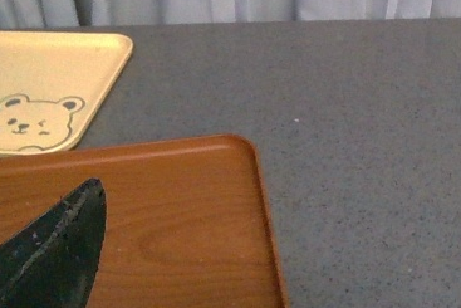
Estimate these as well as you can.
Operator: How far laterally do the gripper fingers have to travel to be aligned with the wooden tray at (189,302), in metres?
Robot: left by 0.065
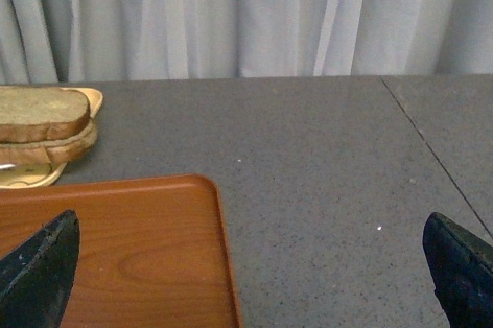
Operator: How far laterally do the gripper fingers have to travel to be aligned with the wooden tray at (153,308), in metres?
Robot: left by 0.062
